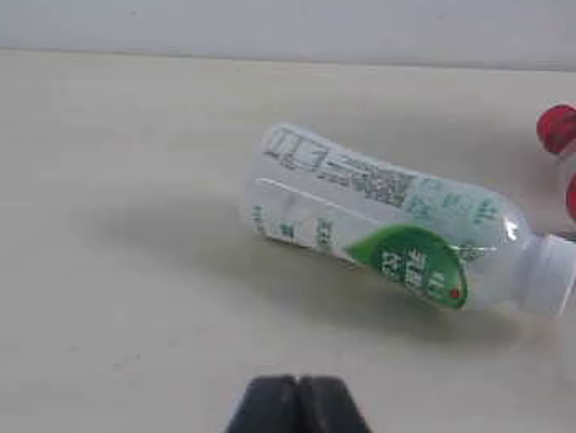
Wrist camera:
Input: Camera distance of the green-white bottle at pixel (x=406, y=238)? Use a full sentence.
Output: The green-white bottle at pixel (x=406, y=238) appears at a camera distance of 15.7 inches.
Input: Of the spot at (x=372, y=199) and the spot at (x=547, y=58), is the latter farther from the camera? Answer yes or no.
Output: yes
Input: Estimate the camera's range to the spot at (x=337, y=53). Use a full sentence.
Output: By my estimate, the spot at (x=337, y=53) is 27.7 inches from the camera.
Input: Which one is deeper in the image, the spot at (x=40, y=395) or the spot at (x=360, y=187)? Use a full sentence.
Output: Of the spot at (x=360, y=187) and the spot at (x=40, y=395), the more distant from the viewpoint is the spot at (x=360, y=187).
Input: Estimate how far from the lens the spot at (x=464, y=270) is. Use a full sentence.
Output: The spot at (x=464, y=270) is at a depth of 15.4 inches.
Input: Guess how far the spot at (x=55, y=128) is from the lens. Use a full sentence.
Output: The camera sees the spot at (x=55, y=128) at a depth of 22.1 inches.
